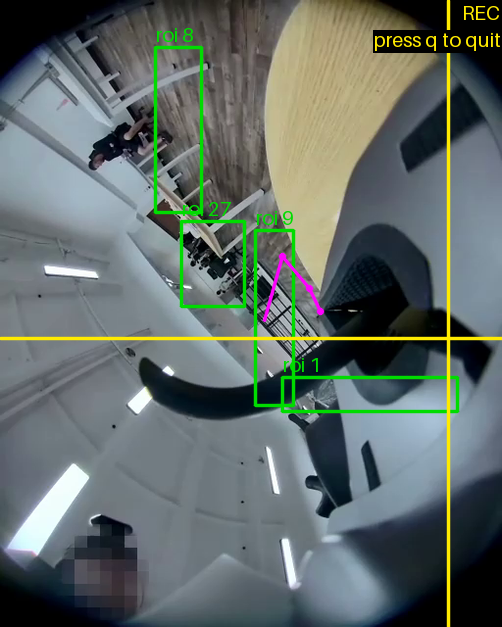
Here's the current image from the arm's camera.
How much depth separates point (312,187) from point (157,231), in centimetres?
415 cm
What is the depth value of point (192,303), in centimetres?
496 cm
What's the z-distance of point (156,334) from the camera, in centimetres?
373 cm
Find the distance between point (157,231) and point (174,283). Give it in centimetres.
196 cm
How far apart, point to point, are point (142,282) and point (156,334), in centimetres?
150 cm
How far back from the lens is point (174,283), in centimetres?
484 cm
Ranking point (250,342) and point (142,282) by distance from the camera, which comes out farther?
point (250,342)
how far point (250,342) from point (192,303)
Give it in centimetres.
248 cm
